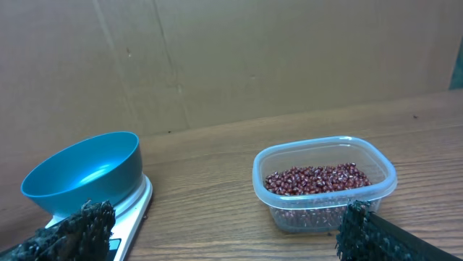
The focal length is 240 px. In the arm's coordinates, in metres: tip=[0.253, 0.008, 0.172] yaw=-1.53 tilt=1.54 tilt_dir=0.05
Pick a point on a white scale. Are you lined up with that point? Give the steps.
White scale: pixel (131, 209)
Where the gripper would land if it went straight down: below the image
Gap right in the image ≈ -0.184 m
Gap up in the image ≈ 0.195 m
Image right, in the arm's axes = (cos(yaw), sin(yaw)) = (cos(-1.53), sin(-1.53)) = (0.041, -0.999)
Image up, in the arm's axes = (-sin(yaw), cos(yaw)) = (0.999, 0.041)
Move = gap right × image right + gap up × image up = -0.184 × (0.041, -0.999) + 0.195 × (0.999, 0.041) = (0.187, 0.192) m
New position = tip + move = (0.253, 0.008) + (0.187, 0.192) = (0.440, 0.200) m
Distance to move = √(0.187² + 0.192²) = 0.268 m
Lined up (within 0.02 m)? 0.268 ≥ 0.02, so no
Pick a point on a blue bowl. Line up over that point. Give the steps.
Blue bowl: pixel (92, 171)
Where the gripper would land if it went straight down: below the image
Gap right in the image ≈ -0.284 m
Gap up in the image ≈ 0.277 m
Image right, in the arm's axes = (cos(yaw), sin(yaw)) = (cos(-1.53), sin(-1.53)) = (0.041, -0.999)
Image up, in the arm's axes = (-sin(yaw), cos(yaw)) = (0.999, 0.041)
Move = gap right × image right + gap up × image up = -0.284 × (0.041, -0.999) + 0.277 × (0.999, 0.041) = (0.265, 0.295) m
New position = tip + move = (0.253, 0.008) + (0.265, 0.295) = (0.518, 0.303) m
Distance to move = √(0.265² + 0.295²) = 0.397 m
Lined up already (within 0.02 m)? 0.397 ≥ 0.02, so no
